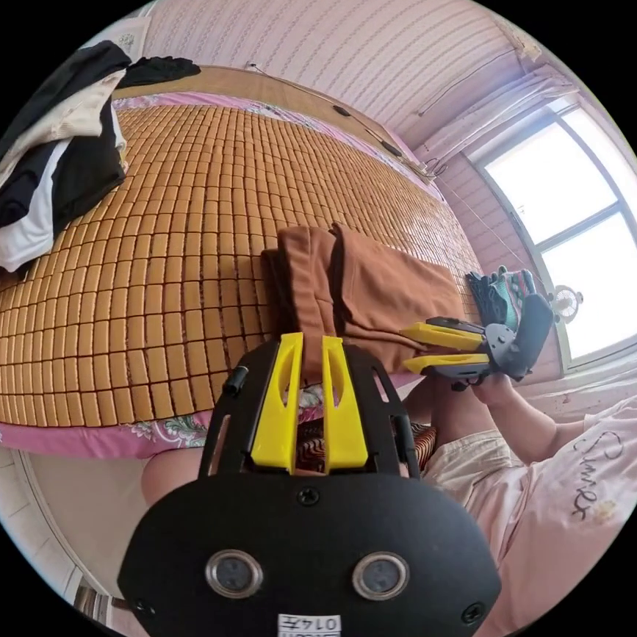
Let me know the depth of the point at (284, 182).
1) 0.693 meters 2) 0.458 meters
2
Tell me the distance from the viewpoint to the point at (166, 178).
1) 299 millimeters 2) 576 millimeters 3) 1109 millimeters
1
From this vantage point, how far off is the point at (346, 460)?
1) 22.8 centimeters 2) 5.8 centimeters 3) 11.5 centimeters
2
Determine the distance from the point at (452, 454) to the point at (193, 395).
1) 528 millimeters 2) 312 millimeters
1
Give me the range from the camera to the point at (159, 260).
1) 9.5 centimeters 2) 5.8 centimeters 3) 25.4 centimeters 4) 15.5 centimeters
3
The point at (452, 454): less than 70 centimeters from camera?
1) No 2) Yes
2
